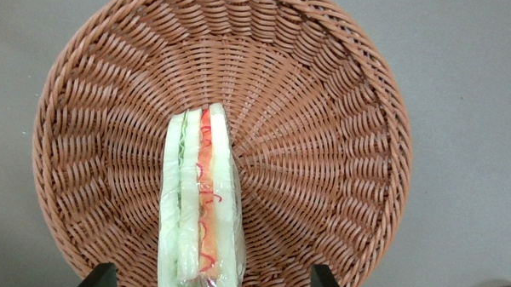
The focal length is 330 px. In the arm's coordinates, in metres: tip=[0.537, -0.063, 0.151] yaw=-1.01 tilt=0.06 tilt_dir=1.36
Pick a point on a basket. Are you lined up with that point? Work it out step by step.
Basket: pixel (243, 39)
Spot straight below the gripper: (223, 239)
Offset right in the image ~ 0.010 m
Offset up in the image ~ 0.141 m
Image right, in the arm's axes = (cos(yaw), sin(yaw)) = (cos(-1.01), sin(-1.01)) = (0.532, -0.847)
Image up, in the arm's axes = (-sin(yaw), cos(yaw)) = (0.847, 0.532)
Move = offset right * image right + offset up * image up = 0.010 * (0.532, -0.847) + 0.141 * (0.847, 0.532) = (0.125, 0.067) m
Target = tip + move = (0.537, -0.063) + (0.125, 0.067) = (0.662, 0.004) m
Length of the move = sqrt(0.125**2 + 0.067**2) = 0.142 m
Lined up (within 0.02 m)? 0.142 >= 0.02, so no
